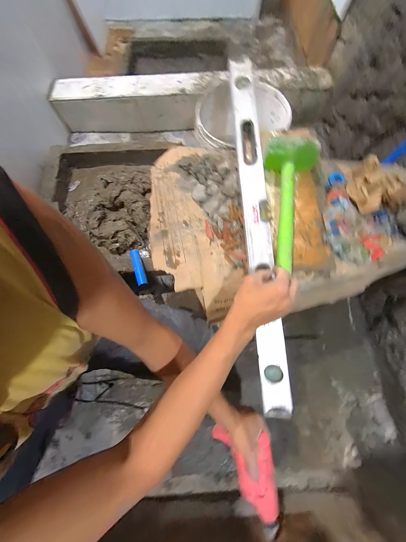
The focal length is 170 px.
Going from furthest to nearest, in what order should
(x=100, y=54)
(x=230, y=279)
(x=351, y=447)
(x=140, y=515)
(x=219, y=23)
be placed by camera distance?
(x=219, y=23), (x=100, y=54), (x=351, y=447), (x=140, y=515), (x=230, y=279)

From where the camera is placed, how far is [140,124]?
3.026ft

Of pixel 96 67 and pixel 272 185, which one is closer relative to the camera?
pixel 272 185

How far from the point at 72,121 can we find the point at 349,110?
1.343m

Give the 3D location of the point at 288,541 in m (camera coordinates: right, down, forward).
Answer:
(0.199, 0.632, 0.405)

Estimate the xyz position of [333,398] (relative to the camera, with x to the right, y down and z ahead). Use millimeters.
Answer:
(446, 437, 591)

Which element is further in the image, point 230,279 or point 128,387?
point 128,387

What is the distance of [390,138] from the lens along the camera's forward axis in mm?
594

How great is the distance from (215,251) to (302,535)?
697 millimetres

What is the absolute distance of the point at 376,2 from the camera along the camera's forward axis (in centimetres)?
58.8

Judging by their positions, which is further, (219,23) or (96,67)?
(219,23)

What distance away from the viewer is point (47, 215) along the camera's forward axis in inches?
5.51

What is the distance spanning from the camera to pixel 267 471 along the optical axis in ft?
1.172

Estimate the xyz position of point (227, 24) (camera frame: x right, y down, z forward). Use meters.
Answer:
(0.203, -2.032, 1.431)

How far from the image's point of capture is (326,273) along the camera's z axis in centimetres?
38.3

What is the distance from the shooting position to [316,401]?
23.33 inches

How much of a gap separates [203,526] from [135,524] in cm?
17.6

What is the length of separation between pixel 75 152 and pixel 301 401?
1.330 metres

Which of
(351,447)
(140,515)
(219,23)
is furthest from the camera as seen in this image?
(219,23)

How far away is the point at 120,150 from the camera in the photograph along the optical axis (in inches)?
29.99

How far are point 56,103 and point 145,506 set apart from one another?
1659mm

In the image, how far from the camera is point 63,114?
2.985 feet

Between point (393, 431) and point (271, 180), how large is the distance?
0.870 m
